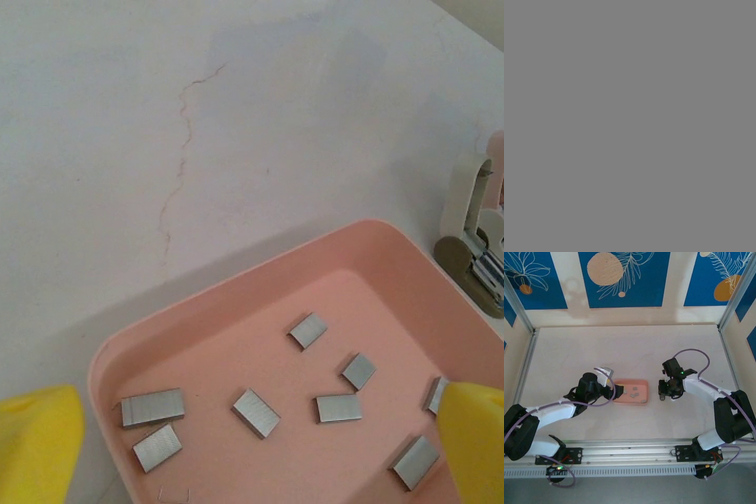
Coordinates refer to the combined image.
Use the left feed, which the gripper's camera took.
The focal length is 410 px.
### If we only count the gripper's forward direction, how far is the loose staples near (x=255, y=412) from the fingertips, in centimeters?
7.1cm.

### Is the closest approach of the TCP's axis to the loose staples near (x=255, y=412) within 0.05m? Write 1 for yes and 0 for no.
0

